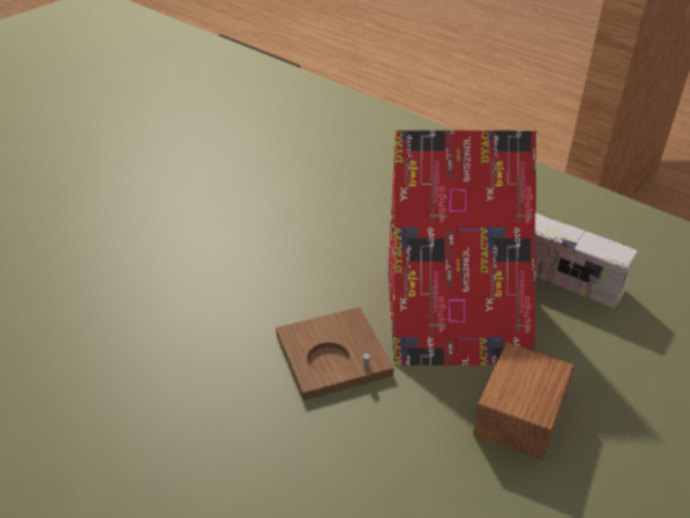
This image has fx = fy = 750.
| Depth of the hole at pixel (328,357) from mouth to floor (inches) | 0.2 |
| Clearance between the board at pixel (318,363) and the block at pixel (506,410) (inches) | 2.6 |
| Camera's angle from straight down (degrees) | 51 |
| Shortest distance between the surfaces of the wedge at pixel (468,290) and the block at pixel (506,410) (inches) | 0.3 |
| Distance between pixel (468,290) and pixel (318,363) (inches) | 4.6 |
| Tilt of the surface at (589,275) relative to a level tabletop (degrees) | 90 |
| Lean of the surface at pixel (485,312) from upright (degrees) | 38 |
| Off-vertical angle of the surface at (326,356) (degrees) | 90 |
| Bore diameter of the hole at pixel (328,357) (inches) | 1.2 |
